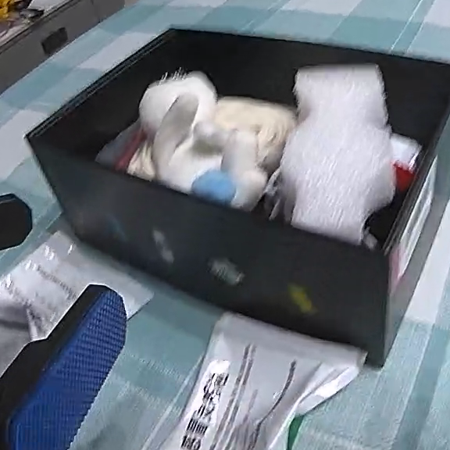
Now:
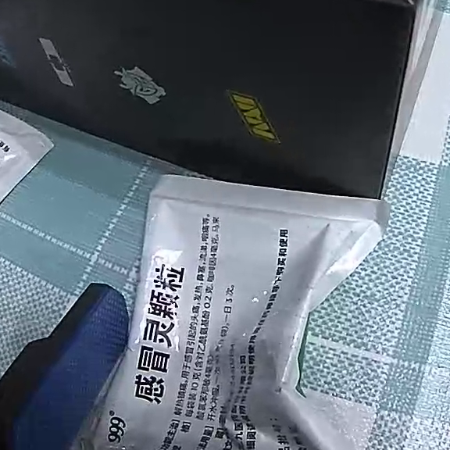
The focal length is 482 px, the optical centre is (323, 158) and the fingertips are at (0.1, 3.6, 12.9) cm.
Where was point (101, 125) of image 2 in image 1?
[187, 285]
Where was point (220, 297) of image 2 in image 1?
[248, 396]
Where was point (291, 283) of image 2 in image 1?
[291, 394]
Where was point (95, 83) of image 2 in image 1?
[191, 263]
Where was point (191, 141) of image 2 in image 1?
[256, 302]
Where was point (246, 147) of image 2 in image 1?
[294, 311]
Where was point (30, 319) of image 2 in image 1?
[119, 408]
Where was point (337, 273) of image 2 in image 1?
[321, 393]
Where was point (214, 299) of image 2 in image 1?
[244, 397]
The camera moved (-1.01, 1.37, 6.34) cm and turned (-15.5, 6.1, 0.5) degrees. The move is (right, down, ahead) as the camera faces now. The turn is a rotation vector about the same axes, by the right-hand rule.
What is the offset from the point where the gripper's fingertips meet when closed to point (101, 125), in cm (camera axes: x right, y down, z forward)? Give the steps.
In image 1: (187, 285)
Lens distortion: too large to triangulate
Estimated depth ≈ 14.2 cm
Right of the camera ≈ -7.1 cm
Down from the camera ≈ -1.1 cm
From the fingertips = (right, down, depth) - fingertips = (-7.1, -1.1, 14.2) - (0.1, 3.6, 12.9) = (-7.2, -4.7, 1.3) cm
Would the fingertips close on that exact spot? no
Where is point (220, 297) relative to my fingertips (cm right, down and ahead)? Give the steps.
In image 1: (248, 396)
Lens distortion: too large to triangulate
Estimated depth ≈ 11.2 cm
Right of the camera ≈ -2.5 cm
Down from the camera ≈ 3.4 cm
From the fingertips = (right, down, depth) - fingertips = (-2.5, 3.4, 11.2) - (0.1, 3.6, 12.9) = (-2.6, -0.2, -1.7) cm
Would the fingertips close on that exact spot? maybe
